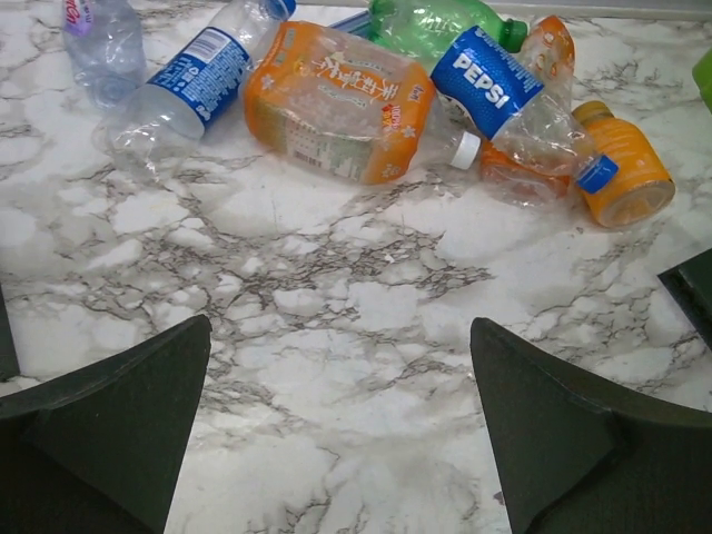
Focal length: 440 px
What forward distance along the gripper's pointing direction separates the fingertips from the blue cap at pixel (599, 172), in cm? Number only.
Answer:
20.3
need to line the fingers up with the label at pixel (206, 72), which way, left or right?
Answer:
left
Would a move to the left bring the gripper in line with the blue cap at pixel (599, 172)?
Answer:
no
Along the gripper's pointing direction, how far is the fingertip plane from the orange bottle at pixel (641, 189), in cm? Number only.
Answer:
19.8
